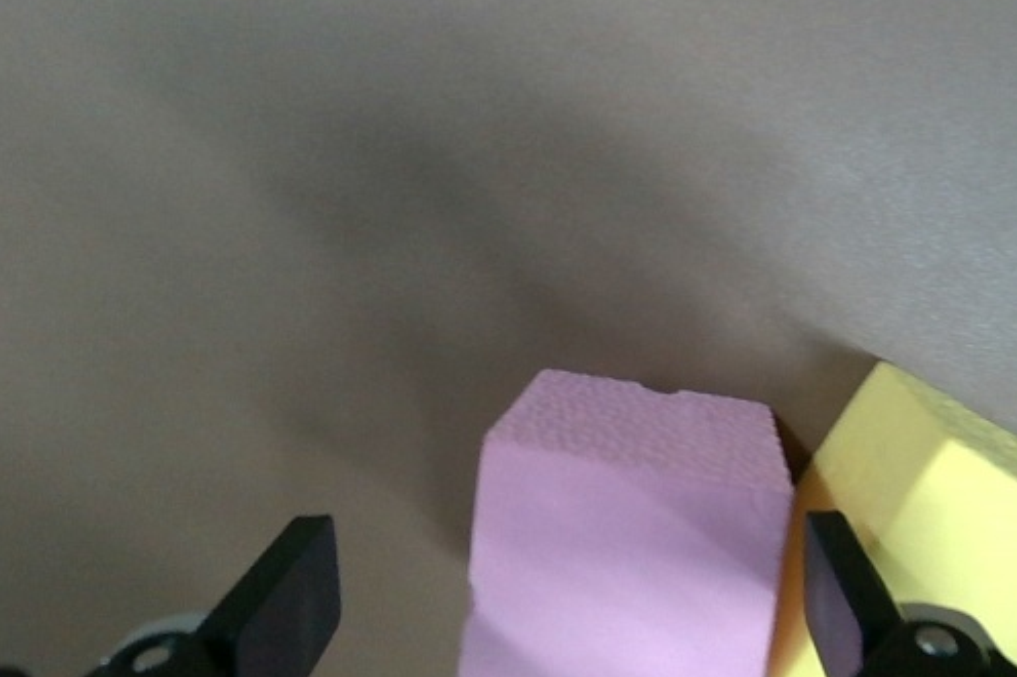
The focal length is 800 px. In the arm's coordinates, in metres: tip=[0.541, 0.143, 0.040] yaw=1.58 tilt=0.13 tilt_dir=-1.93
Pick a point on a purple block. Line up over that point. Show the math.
Purple block: at (630, 522)
Going straight down, the gripper lands at: (571, 522)
Gap right in the picture ≈ 0.013 m
Gap up in the picture ≈ 0.007 m
Picture right, in the arm's axes = (cos(yaw), sin(yaw)) = (cos(1.58), sin(1.58)) = (-0.009, 1.000)
Picture up, in the arm's axes = (-sin(yaw), cos(yaw)) = (-1.000, -0.009)
Move = gap right × picture right + gap up × picture up = 0.013 × (-0.009, 1.000) + 0.007 × (-1.000, -0.009) = (-0.007, 0.013) m
Goal = tip + move = (0.541, 0.143) + (-0.007, 0.013) = (0.534, 0.156) m
Distance to move = √((-0.007)² + 0.013²) = 0.015 m
Already lined up (within 0.02 m)? 0.015 < 0.02, so yes
